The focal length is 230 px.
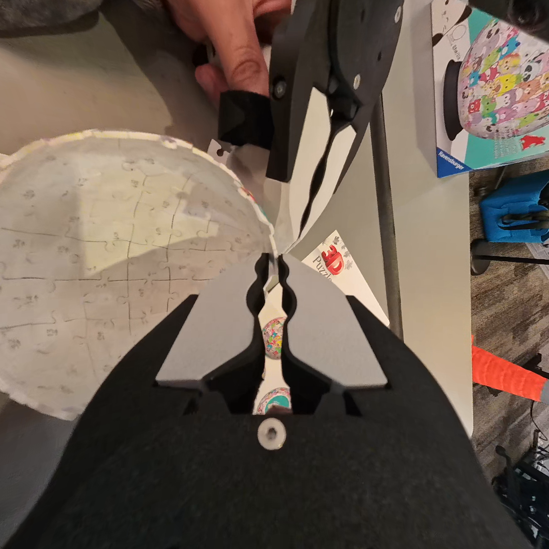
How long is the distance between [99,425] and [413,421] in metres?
0.074

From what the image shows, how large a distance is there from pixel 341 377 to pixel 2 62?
9.67 inches

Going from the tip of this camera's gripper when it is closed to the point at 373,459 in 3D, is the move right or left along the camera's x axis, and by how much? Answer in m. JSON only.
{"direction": "right", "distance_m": 0.020}

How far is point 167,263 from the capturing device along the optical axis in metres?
0.157

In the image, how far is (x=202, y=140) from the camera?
18.4cm

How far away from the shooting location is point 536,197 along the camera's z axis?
1240mm

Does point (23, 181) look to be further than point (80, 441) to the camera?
Yes

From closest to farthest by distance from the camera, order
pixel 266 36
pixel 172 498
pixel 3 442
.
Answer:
pixel 172 498 < pixel 266 36 < pixel 3 442

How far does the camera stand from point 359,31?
10.2 centimetres

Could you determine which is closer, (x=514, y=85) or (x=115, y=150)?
(x=115, y=150)

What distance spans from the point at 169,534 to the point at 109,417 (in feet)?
0.097

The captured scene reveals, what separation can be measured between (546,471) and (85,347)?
4.250m

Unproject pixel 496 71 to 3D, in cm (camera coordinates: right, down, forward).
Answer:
(22.1, -20.2, 22.9)

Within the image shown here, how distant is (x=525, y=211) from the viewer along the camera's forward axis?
1291 millimetres

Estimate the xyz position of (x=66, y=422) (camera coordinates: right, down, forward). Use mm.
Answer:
(-152, 108, 168)

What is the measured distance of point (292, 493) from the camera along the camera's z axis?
41mm

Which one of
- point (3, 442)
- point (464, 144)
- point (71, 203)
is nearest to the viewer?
point (71, 203)

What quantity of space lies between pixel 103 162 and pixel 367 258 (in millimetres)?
252

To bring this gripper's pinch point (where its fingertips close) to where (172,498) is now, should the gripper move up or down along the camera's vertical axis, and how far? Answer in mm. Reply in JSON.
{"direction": "down", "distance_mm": 50}

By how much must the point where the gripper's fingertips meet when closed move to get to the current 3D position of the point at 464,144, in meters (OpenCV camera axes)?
(0.222, -0.141, 0.125)

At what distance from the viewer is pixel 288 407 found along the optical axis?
0.249m

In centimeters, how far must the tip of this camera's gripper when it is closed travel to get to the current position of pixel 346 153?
8.4

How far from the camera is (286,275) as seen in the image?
106mm

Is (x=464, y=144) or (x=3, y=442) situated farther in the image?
(x=464, y=144)

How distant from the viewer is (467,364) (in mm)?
386

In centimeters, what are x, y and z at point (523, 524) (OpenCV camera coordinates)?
(223.9, 224.2, 206.8)

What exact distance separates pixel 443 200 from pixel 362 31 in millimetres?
284
